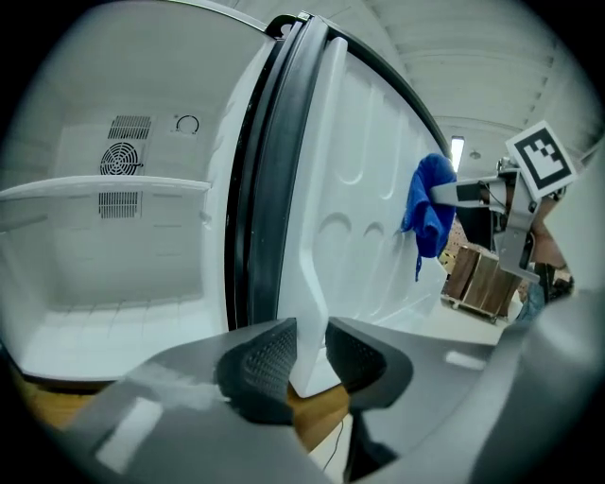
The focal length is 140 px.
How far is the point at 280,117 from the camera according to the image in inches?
2.95

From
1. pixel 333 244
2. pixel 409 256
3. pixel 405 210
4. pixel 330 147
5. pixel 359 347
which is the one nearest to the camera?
pixel 359 347

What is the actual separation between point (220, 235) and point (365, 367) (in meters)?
0.153

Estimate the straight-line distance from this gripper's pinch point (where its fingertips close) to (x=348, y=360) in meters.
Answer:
0.044

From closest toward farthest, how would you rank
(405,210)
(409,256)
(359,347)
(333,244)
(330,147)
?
1. (359,347)
2. (330,147)
3. (333,244)
4. (405,210)
5. (409,256)

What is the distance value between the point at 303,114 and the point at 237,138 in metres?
0.064

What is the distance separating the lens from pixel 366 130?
0.121m

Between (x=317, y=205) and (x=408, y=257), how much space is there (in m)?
0.226

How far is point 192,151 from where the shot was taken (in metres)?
0.207

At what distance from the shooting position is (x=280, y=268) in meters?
0.112

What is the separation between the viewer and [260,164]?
0.084 metres

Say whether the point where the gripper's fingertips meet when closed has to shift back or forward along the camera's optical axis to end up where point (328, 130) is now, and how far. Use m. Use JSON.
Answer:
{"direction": "back", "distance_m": 0.025}

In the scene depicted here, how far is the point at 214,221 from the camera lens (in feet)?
0.399

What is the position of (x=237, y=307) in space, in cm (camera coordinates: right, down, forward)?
(-6.2, 5.5, 11.3)

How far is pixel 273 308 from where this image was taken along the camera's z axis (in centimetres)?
12.0

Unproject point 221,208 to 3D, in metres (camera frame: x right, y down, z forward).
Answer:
(-0.079, -0.034, 0.117)

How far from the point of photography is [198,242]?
0.877 feet

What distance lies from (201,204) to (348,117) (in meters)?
0.294

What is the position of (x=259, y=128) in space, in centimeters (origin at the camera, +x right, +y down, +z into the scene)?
(-3.3, -7.9, 7.7)

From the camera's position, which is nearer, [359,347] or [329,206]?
[359,347]

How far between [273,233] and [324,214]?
0.051 metres

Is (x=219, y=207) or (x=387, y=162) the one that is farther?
(x=387, y=162)

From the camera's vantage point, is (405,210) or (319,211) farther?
(405,210)

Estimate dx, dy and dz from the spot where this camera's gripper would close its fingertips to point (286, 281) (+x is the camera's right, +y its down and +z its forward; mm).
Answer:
(-25, -25, 0)

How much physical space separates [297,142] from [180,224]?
0.298 metres

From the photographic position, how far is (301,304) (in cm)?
11.1

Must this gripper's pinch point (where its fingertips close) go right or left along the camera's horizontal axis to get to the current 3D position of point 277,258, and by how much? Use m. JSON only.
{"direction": "left", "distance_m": 0.031}
